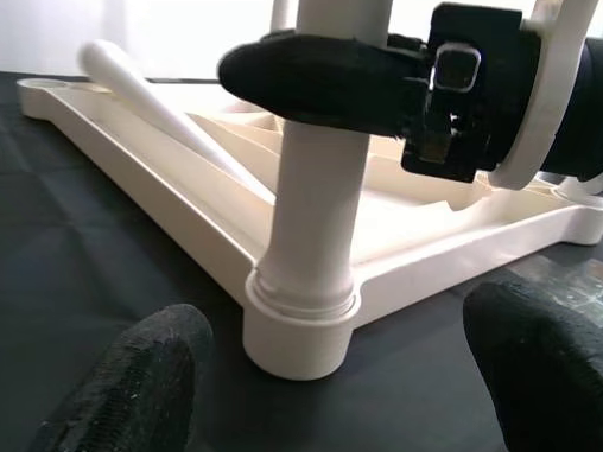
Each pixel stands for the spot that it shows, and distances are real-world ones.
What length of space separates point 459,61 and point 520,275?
25.5 centimetres

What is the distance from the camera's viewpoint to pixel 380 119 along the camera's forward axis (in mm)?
155

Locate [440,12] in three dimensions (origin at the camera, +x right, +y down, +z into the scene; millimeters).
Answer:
(42, -65, 149)

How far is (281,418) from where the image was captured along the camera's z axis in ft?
0.652

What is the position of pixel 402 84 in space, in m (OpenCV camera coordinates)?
(0.031, -0.043, 0.150)

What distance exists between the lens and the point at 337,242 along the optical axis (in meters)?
0.195

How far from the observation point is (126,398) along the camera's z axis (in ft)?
0.212

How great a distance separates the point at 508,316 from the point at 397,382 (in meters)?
0.160

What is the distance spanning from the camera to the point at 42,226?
315 mm

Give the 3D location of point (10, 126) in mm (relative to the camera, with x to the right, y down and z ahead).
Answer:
(-286, -98, 479)

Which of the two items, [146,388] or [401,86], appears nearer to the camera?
[146,388]

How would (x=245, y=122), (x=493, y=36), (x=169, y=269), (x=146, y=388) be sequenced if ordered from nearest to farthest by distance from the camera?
(x=146, y=388), (x=493, y=36), (x=169, y=269), (x=245, y=122)

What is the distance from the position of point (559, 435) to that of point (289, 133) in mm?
132

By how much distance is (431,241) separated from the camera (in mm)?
355

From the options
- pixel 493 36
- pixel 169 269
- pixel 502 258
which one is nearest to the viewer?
pixel 493 36

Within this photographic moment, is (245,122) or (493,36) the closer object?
(493,36)

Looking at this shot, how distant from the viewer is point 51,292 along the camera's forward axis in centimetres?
25.2

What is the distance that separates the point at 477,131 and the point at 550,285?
0.815ft

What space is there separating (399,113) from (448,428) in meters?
0.140

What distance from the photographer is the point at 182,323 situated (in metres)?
0.087

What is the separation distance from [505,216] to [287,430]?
326 mm

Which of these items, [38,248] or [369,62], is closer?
[369,62]

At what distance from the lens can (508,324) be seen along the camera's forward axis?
80 mm
